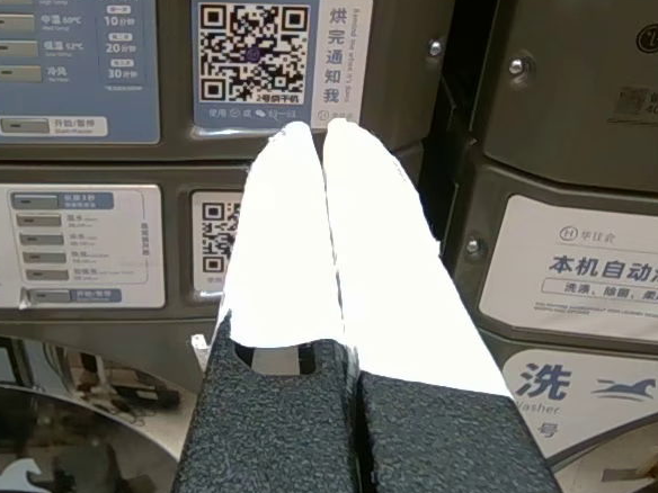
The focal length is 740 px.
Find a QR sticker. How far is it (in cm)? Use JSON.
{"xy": [254, 36], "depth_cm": 40.9}
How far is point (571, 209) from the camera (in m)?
0.456
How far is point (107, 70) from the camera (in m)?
0.410
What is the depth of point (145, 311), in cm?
51.5
